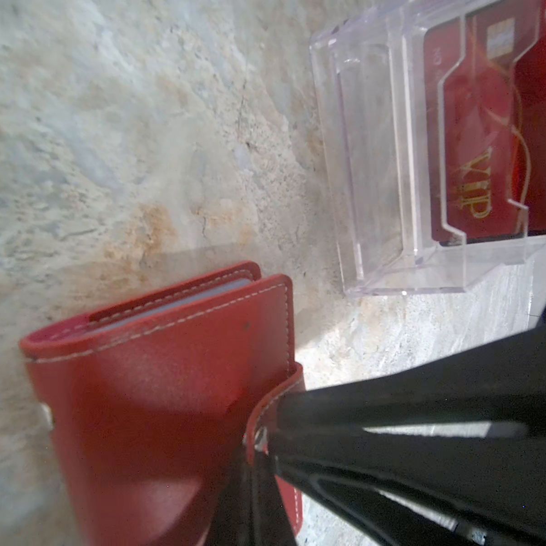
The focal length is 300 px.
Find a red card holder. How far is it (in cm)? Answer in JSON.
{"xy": [153, 374], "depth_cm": 7.7}
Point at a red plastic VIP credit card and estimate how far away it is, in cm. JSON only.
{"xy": [505, 55], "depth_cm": 11.8}
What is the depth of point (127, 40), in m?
0.08
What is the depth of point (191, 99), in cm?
9.0
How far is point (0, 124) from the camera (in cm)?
6.4
